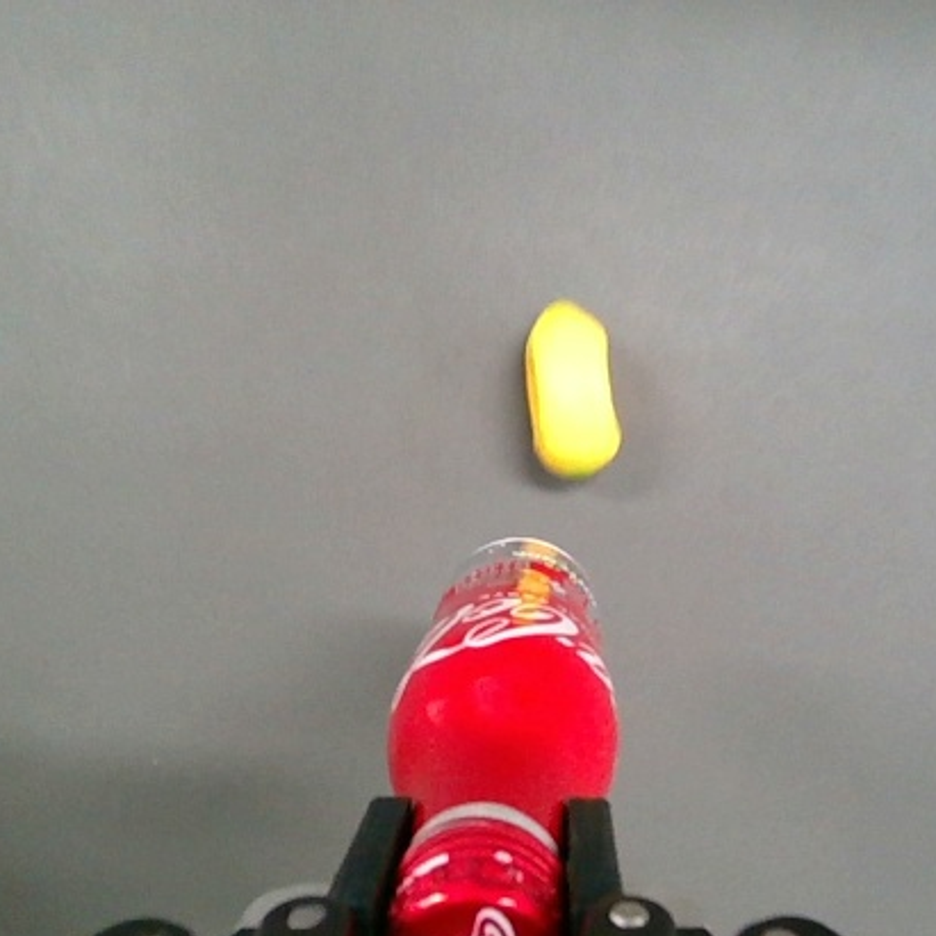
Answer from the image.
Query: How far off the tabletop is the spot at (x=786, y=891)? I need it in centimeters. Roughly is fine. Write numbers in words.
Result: Zero centimetres.
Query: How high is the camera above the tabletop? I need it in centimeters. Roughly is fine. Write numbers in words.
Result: Forty-seven centimetres.
